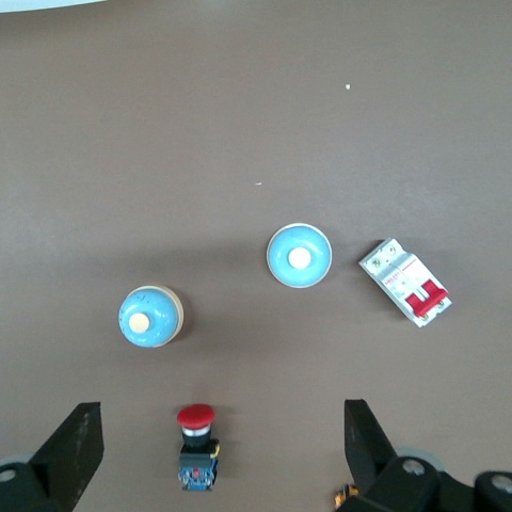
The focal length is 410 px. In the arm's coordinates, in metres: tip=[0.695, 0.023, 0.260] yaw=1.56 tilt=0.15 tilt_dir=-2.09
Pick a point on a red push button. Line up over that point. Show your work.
Red push button: pixel (196, 444)
Spot straight below the gripper: (271, 305)
Error right in the picture ~ -0.074 m
Error up in the picture ~ -0.136 m
Picture right, in the arm's axes = (cos(yaw), sin(yaw)) = (cos(1.56), sin(1.56)) = (0.011, 1.000)
Picture up, in the arm's axes = (-sin(yaw), cos(yaw)) = (-1.000, 0.011)
Move = error right * picture right + error up * picture up = -0.074 * (0.011, 1.000) + (-0.136) * (-1.000, 0.011) = (0.135, -0.075) m
Goal = tip + move = (0.695, 0.023) + (0.135, -0.075) = (0.830, -0.052) m
Distance to move = sqrt(0.135**2 + (-0.075)**2) = 0.154 m
Already lined up (within 0.02 m)? 0.154 >= 0.02, so no
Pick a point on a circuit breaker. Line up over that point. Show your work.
Circuit breaker: pixel (405, 282)
Spot straight below the gripper: (271, 305)
Error right in the picture ~ 0.118 m
Error up in the picture ~ 0.030 m
Picture right, in the arm's axes = (cos(yaw), sin(yaw)) = (cos(1.56), sin(1.56)) = (0.011, 1.000)
Picture up, in the arm's axes = (-sin(yaw), cos(yaw)) = (-1.000, 0.011)
Move = error right * picture right + error up * picture up = 0.118 * (0.011, 1.000) + 0.030 * (-1.000, 0.011) = (-0.029, 0.118) m
Goal = tip + move = (0.695, 0.023) + (-0.029, 0.118) = (0.666, 0.141) m
Distance to move = sqrt((-0.029)**2 + 0.118**2) = 0.122 m
Already lined up (within 0.02 m)? 0.122 >= 0.02, so no
